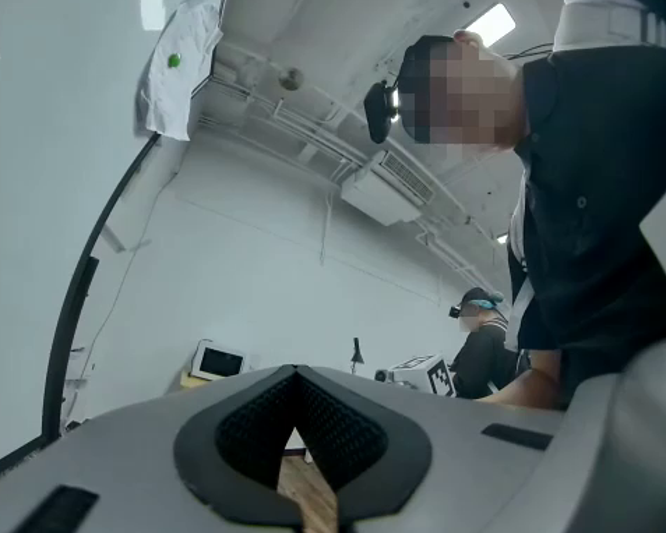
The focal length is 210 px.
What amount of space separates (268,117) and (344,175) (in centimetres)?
112.8

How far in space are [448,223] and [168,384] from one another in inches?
153.49

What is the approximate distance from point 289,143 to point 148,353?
2.495 metres

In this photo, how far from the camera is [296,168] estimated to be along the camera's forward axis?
2.388 meters

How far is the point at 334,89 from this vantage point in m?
1.614

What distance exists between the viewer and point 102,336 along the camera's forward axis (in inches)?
37.06

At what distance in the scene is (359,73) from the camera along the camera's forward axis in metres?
1.460

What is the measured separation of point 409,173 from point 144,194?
253.8cm

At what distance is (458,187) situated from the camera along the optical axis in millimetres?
2649

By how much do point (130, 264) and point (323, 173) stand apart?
233.3 cm

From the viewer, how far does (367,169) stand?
2.168 m

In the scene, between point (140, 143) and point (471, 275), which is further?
point (471, 275)

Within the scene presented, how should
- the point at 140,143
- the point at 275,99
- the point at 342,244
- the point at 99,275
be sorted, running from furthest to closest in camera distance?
the point at 342,244, the point at 275,99, the point at 99,275, the point at 140,143

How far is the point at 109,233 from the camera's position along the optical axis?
34.11 inches

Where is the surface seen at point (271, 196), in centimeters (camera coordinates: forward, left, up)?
(210.7, 63.9, 75.8)

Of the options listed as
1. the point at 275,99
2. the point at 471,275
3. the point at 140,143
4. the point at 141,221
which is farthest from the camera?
the point at 471,275

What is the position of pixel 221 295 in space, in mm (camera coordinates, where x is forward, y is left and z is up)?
(1607, 933, -250)

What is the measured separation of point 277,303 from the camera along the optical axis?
6.220ft

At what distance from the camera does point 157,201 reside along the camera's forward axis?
54.65 inches

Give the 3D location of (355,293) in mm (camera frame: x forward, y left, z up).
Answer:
(2504, -266, -320)

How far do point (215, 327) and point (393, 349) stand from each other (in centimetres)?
217.7

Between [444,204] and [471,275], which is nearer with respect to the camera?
[444,204]

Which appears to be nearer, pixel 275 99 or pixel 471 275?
pixel 275 99
